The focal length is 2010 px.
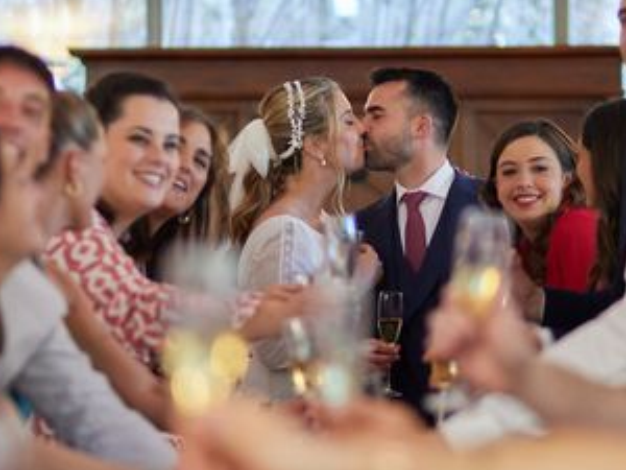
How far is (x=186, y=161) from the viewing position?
5.76 m

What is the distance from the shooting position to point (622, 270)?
16.5ft

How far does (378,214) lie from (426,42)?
13.4ft

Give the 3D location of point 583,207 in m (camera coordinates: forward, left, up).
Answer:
(6.72, -0.91, 0.09)

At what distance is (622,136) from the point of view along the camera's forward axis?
5648mm

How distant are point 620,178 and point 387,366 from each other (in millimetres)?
896

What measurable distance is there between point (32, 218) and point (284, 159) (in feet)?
8.73

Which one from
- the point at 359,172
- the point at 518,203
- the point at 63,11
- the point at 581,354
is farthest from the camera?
the point at 63,11

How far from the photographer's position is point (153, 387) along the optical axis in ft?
13.5

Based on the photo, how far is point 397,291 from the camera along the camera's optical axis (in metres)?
6.08

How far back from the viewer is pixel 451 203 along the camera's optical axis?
6265mm

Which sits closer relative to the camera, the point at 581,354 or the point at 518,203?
the point at 581,354

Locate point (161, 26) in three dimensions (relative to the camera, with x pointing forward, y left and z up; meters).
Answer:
(10.50, 0.79, 1.09)

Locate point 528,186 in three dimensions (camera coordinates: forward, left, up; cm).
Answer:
(655, -71, 16)

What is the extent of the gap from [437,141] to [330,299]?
3.68 meters

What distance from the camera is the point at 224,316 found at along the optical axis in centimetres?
262

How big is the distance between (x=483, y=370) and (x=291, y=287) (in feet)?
6.39

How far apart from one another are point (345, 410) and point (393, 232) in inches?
163

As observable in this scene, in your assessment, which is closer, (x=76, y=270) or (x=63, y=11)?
(x=76, y=270)

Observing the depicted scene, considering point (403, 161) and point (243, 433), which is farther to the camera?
point (403, 161)

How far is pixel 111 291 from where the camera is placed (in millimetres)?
4392

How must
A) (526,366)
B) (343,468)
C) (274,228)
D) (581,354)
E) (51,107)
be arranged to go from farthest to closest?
1. (274,228)
2. (51,107)
3. (581,354)
4. (526,366)
5. (343,468)

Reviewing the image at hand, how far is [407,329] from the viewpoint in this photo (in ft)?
19.8
